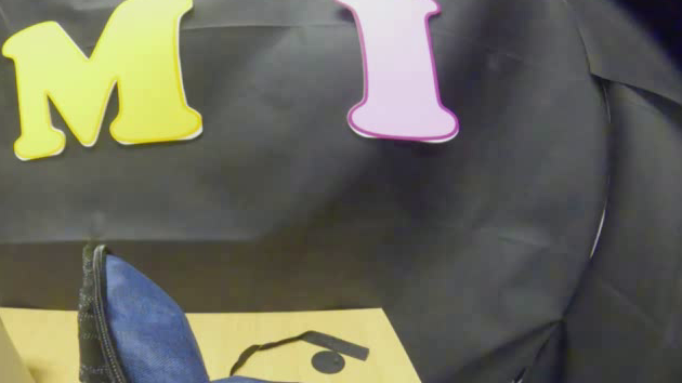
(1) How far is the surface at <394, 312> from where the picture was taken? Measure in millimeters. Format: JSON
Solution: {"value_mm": 690}
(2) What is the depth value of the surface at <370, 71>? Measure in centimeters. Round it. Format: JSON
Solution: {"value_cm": 55}
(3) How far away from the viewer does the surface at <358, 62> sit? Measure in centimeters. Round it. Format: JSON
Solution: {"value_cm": 54}
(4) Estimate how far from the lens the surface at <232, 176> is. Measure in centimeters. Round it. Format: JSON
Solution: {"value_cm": 54}
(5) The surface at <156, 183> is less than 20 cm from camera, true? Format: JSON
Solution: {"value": false}
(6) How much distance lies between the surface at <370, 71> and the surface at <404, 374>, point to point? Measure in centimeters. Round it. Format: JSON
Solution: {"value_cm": 55}
